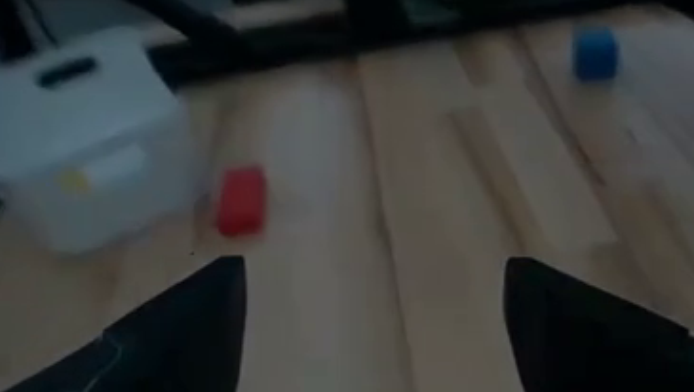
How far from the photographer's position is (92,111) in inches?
20.89

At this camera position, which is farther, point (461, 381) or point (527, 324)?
point (461, 381)

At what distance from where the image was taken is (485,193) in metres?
0.425

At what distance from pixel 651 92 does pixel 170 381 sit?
503mm

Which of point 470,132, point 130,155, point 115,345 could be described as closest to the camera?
point 115,345

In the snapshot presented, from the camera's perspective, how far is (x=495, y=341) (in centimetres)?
33.2

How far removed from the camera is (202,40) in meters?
0.605

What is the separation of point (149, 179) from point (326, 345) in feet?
0.599

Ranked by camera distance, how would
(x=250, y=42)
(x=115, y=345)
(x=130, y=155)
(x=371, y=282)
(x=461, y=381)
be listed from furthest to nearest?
(x=250, y=42), (x=130, y=155), (x=371, y=282), (x=461, y=381), (x=115, y=345)

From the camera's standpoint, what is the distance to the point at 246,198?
0.438m

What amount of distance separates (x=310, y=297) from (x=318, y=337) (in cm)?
3.1

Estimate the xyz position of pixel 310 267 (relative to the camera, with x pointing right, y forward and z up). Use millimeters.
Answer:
(-23, 395, -45)

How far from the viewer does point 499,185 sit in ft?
1.410

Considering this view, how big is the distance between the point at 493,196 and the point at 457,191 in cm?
2.5

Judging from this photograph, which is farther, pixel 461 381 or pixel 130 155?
pixel 130 155

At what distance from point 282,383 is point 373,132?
23.7 cm

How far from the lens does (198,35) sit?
601mm

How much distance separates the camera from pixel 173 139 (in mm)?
432

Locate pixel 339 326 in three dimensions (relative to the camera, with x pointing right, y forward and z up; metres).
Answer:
(-0.005, 0.354, -0.074)

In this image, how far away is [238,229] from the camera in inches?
16.85

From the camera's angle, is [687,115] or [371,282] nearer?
[371,282]

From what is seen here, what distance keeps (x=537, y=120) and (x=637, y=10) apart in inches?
8.61

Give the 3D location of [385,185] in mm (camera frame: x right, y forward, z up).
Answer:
(27, 448, 8)
